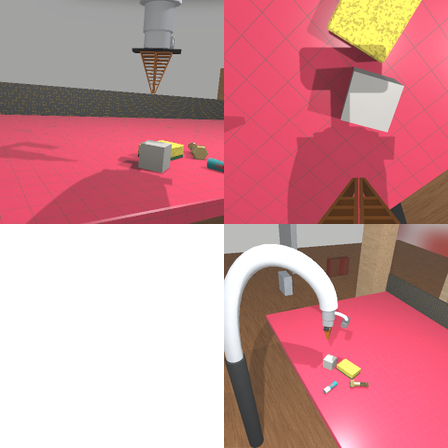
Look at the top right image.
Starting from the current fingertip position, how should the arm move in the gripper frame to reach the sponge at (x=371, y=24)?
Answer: 1.3 centimetres right, 8.6 centimetres up and 11.5 centimetres forward in the hand's frame.
